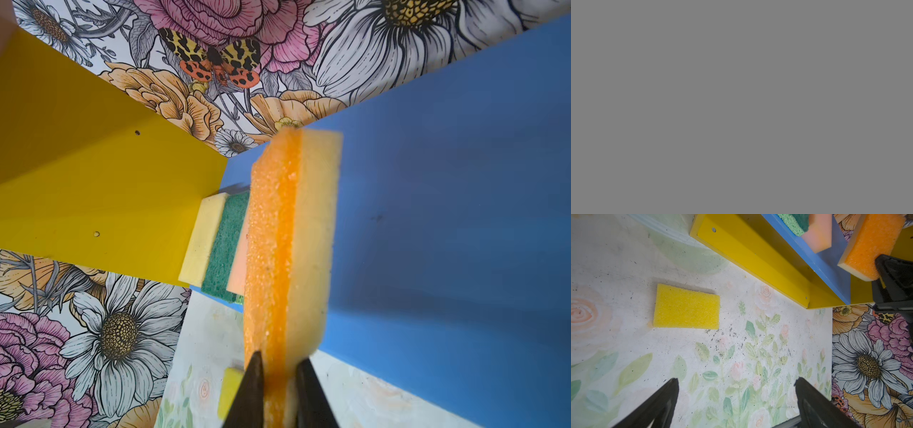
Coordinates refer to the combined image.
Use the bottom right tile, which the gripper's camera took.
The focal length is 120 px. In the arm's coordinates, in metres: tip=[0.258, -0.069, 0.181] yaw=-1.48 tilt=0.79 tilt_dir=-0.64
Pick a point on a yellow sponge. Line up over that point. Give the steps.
Yellow sponge: at (686, 306)
Spot straight below the gripper: (687, 352)
Gap right in the picture ~ -0.008 m
Gap up in the picture ~ 0.081 m
Picture right, in the arm's axes = (cos(yaw), sin(yaw)) = (cos(-1.48), sin(-1.48)) = (0.091, -0.996)
Picture up, in the arm's axes = (-sin(yaw), cos(yaw)) = (0.996, 0.091)
Move = gap right * picture right + gap up * picture up = -0.008 * (0.091, -0.996) + 0.081 * (0.996, 0.091) = (0.080, 0.015) m
New position = tip + move = (0.258, -0.069) + (0.080, 0.015) = (0.338, -0.054) m
Distance to move = sqrt(0.080**2 + 0.015**2) = 0.081 m
Lined up to begin with (within 0.02 m)? 0.081 >= 0.02, so no
